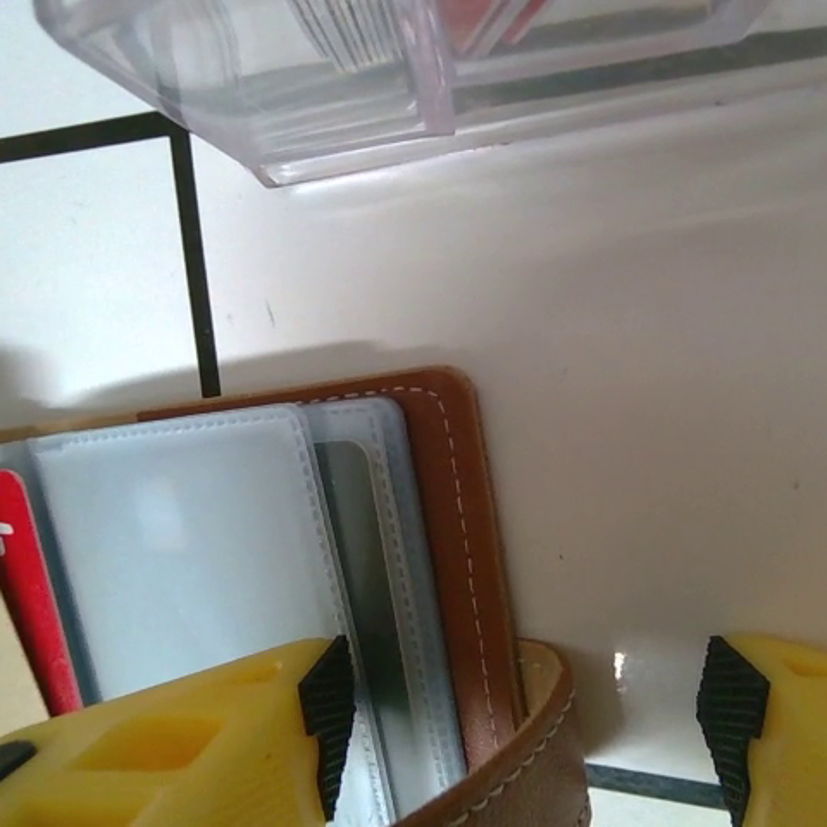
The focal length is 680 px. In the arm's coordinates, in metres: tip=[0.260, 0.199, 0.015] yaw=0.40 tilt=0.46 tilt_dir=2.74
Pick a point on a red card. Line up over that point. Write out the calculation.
Red card: pixel (2, 516)
Spot straight below the gripper: (531, 671)
Offset right in the image ~ -0.090 m
Offset up in the image ~ 0.018 m
Image right, in the arm's axes = (cos(yaw), sin(yaw)) = (cos(0.40), sin(0.40)) = (0.921, 0.389)
Image up, in the arm's axes = (-sin(yaw), cos(yaw)) = (-0.389, 0.921)
Move = offset right * image right + offset up * image up = -0.090 * (0.921, 0.389) + 0.018 * (-0.389, 0.921) = (-0.090, -0.018) m
Target = tip + move = (0.260, 0.199) + (-0.090, -0.018) = (0.170, 0.181) m
Distance to move = sqrt((-0.090)**2 + (-0.018)**2) = 0.092 m
Lined up to begin with (within 0.02 m)? 0.092 >= 0.02, so no
